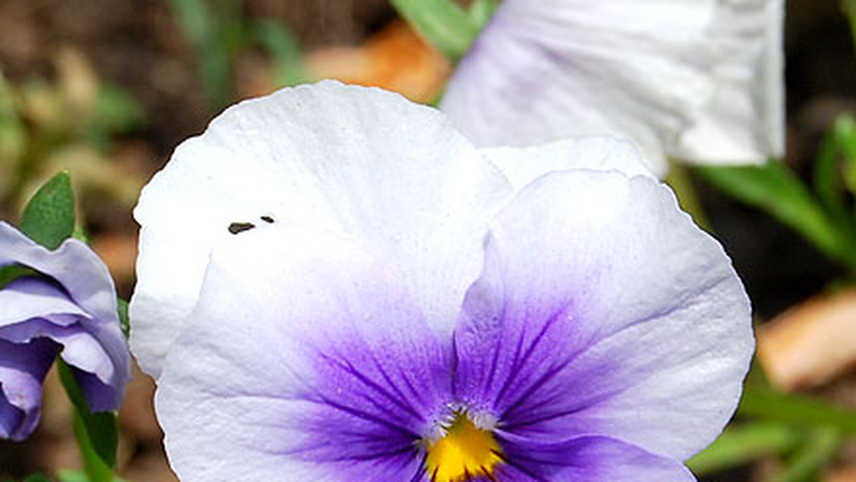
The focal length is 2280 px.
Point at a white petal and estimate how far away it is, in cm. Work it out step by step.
Location: (318, 190)
Edges: (144, 229), (496, 171)
Span in pixels = sqrt((496 - 144)^2 + (229 - 171)^2) = 357 px
Physical span: about 3.1 cm
Distance = focal length * physical span / span in pixels = 2280 * 3.1 / 357 = 19.8 cm
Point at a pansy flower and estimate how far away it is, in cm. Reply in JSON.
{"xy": [440, 380], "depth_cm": 20.2}
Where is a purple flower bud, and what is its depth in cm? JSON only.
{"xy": [33, 330], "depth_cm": 19.9}
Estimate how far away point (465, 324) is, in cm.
19.9
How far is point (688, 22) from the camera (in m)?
0.24
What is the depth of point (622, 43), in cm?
23.6
